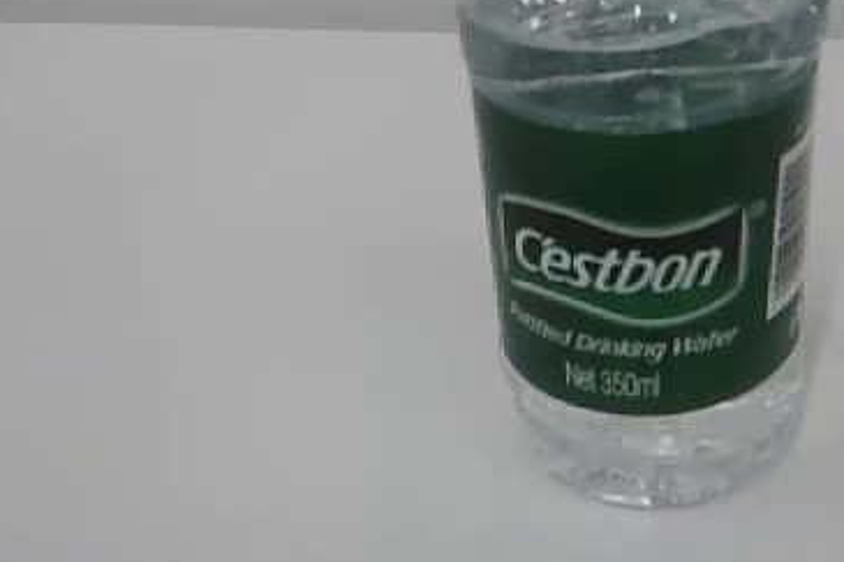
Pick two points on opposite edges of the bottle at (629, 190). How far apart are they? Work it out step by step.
Physical span ~ 5.4 cm
Endpoints: (486, 190), (808, 190)
Span in the image = 808 - 486 = 322 px
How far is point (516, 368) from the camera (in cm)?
21.4
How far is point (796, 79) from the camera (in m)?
0.176
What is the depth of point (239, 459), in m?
0.242
